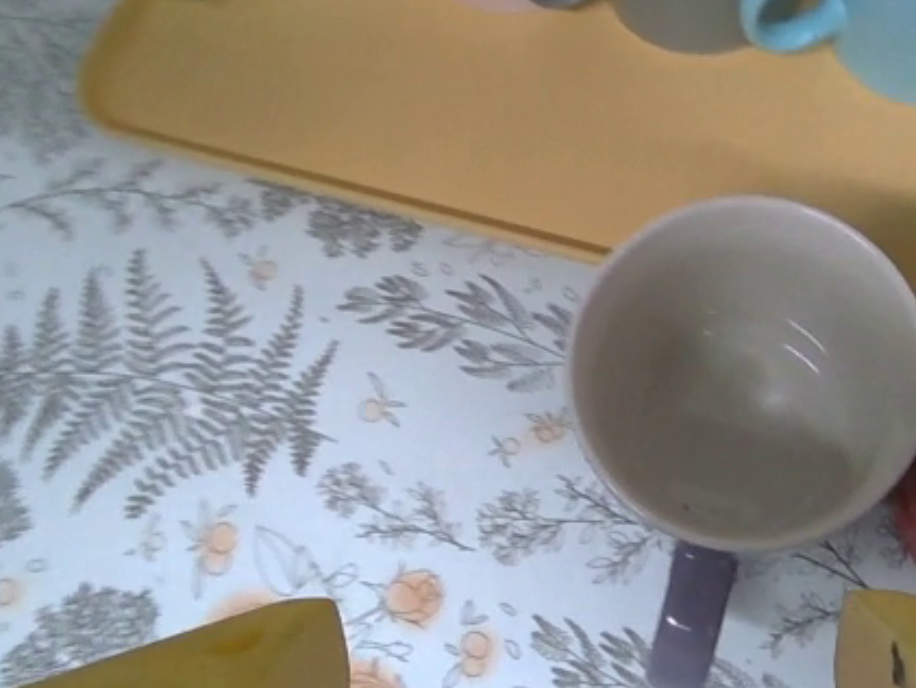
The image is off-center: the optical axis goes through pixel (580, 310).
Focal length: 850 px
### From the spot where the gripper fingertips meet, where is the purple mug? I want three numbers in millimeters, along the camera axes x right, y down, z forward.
(53, -18, 179)

